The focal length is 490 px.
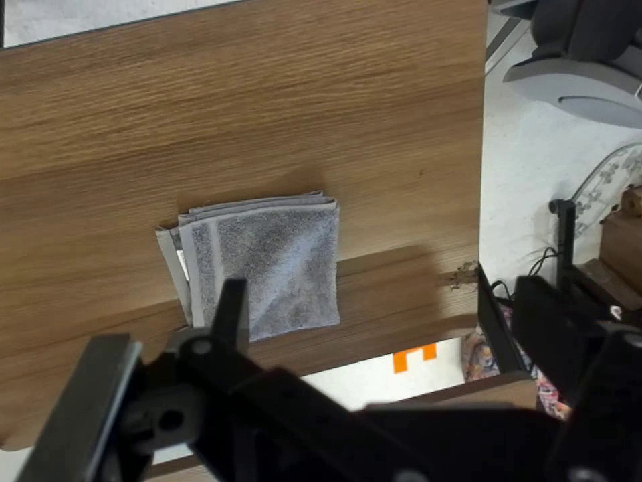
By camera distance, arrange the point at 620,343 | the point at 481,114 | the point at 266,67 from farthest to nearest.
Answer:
the point at 481,114 → the point at 266,67 → the point at 620,343

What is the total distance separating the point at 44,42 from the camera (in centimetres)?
39.6

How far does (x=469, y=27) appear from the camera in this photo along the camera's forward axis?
1.527ft

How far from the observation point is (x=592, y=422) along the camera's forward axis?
82mm

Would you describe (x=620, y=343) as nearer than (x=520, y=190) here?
Yes

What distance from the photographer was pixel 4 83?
0.403m

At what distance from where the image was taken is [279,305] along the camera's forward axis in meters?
0.552

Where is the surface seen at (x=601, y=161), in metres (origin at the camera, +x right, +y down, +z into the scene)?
(0.785, -0.222, 1.410)

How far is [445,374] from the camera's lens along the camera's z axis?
1646 millimetres

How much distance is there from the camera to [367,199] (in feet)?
1.740

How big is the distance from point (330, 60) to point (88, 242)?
0.976 feet

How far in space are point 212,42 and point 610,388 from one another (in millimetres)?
414

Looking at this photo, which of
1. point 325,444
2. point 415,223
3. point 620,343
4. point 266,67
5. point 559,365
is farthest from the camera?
point 415,223

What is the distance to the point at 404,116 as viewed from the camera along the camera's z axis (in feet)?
1.619

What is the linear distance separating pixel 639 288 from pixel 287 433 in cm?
171.3

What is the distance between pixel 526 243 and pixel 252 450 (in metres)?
1.548

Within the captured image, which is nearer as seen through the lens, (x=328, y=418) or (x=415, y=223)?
(x=328, y=418)

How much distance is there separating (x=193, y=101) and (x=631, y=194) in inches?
57.18

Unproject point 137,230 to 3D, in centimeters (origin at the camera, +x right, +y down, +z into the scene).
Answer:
(-18.7, -1.1, 49.3)

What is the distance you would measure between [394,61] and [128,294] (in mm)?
364

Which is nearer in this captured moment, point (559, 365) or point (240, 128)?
point (559, 365)

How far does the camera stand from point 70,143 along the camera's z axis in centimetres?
43.8

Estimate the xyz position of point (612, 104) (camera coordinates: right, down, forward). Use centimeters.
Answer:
(39.8, -18.7, 68.7)
